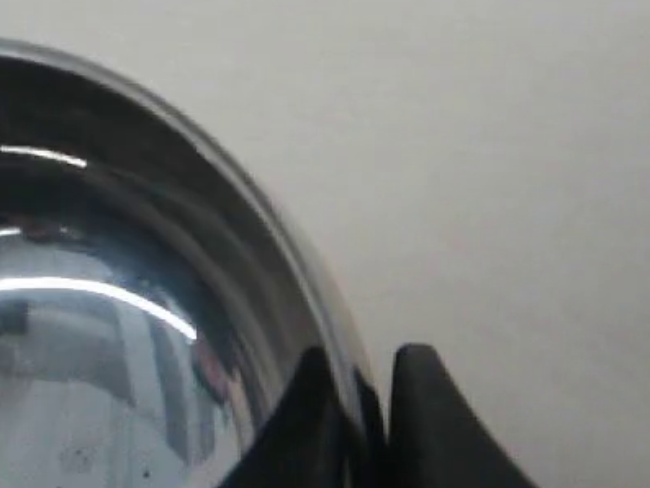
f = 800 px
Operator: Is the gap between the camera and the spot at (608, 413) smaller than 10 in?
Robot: Yes
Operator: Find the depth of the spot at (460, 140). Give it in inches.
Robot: That's 7.2 in.
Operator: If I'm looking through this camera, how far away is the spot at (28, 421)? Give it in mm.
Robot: Approximately 148 mm.
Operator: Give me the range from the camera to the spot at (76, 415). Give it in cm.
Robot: Roughly 14.7 cm from the viewpoint.
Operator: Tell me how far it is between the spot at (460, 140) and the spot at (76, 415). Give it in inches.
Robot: Looks like 3.9 in.
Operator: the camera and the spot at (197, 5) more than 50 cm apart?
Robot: No
